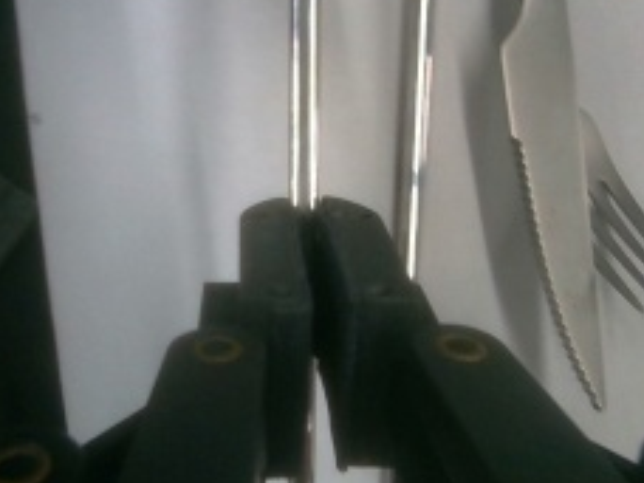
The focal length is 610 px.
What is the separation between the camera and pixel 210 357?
0.065 metres

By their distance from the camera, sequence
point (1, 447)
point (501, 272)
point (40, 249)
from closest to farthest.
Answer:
point (1, 447) < point (40, 249) < point (501, 272)

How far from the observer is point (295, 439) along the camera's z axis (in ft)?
0.255

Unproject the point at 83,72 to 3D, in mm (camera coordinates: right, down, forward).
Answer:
(-66, -47, 162)

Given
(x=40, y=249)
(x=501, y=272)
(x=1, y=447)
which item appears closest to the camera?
(x=1, y=447)

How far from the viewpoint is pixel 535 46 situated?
0.169 meters

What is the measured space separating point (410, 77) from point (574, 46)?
51 mm

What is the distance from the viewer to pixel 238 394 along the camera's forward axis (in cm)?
6.0

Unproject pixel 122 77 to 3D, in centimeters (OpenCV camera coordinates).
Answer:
(-5.6, -4.6, 16.4)

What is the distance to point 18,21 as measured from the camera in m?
0.159

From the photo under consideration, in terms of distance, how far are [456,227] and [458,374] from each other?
11.8cm

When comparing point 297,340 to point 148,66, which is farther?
point 148,66

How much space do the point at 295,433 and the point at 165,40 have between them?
0.126 meters

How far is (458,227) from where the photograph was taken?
180 mm

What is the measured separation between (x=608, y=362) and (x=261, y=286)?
146 millimetres

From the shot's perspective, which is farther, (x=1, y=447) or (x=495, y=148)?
(x=495, y=148)

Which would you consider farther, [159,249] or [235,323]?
[159,249]

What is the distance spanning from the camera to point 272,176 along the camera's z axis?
0.171m

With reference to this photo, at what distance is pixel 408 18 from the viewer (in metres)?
0.178

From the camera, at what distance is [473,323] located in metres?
0.180

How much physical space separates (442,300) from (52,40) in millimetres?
131

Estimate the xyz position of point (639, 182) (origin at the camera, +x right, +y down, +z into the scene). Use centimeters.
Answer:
(9.2, -1.8, 19.0)
